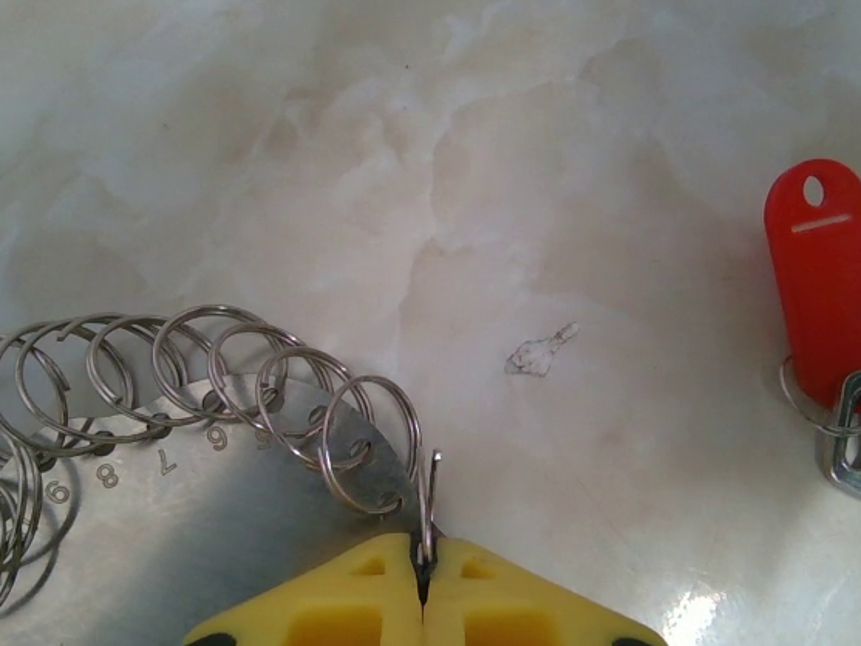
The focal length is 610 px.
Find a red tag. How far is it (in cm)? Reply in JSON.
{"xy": [823, 241], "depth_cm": 11.4}
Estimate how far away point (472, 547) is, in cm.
8.7
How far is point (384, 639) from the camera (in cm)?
6.5
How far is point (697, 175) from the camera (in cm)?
12.9
